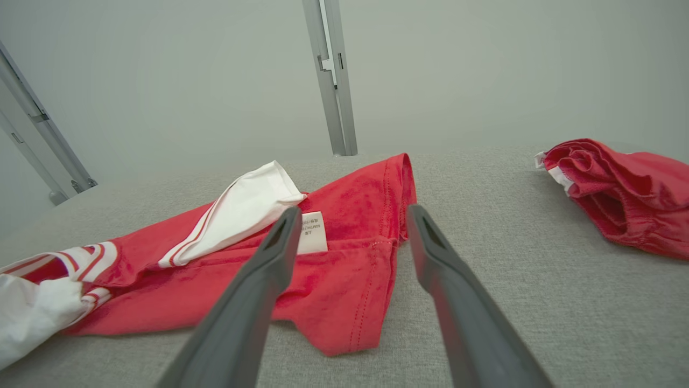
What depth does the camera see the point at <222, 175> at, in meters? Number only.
0.450

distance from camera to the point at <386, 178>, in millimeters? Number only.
231

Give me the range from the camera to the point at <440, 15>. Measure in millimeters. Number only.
562

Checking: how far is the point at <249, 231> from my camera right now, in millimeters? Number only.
243

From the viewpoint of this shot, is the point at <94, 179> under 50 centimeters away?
No

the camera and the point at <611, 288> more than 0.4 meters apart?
No

